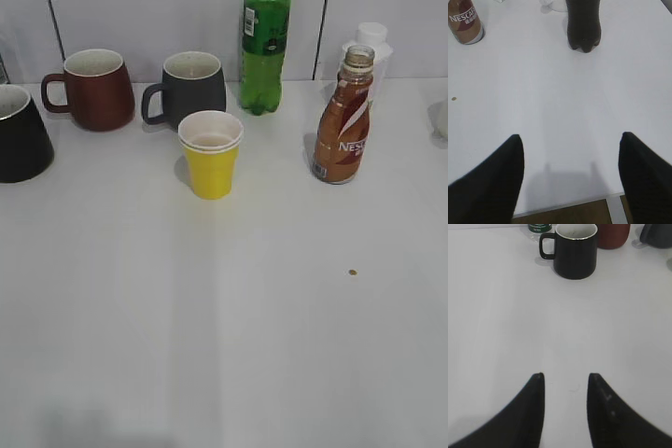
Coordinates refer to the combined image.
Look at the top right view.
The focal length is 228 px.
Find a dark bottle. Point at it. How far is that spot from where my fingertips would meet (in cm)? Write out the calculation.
Where the fingertips would meet: pixel (572, 151), depth ≈ 12.1 cm
Dark bottle: pixel (583, 24), depth ≈ 35.4 cm
Forward = object depth - fingertip depth = 35.4 - 12.1 = 23.3 cm
Right of the fingertips ≈ 1.4 cm
Down from the fingertips ≈ -14.8 cm
Total distance = sqrt(forward^2 + right^2 + down^2) = sqrt(23.3^2 + 1.4^2 + (-14.8)^2) = 27.6 cm
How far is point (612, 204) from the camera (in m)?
0.271
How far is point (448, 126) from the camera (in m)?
0.331
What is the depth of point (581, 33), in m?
0.366
